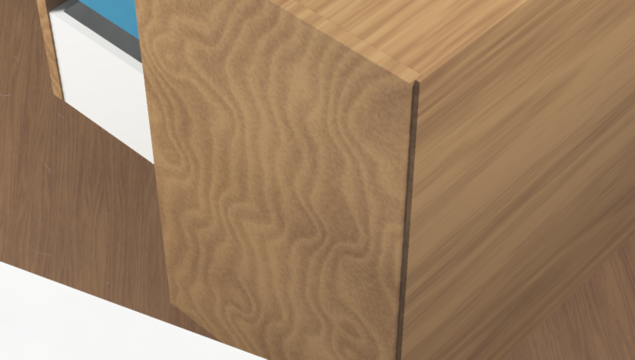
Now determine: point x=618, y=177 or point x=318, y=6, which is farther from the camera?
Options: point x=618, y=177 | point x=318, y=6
point x=618, y=177
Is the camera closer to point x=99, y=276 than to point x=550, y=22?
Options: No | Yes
No
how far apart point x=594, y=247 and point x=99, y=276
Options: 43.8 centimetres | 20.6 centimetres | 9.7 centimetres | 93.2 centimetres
43.8 centimetres
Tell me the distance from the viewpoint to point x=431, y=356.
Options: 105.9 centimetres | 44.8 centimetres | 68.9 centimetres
105.9 centimetres
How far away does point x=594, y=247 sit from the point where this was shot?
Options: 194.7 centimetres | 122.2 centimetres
122.2 centimetres
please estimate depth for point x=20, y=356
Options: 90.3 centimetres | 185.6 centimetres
90.3 centimetres
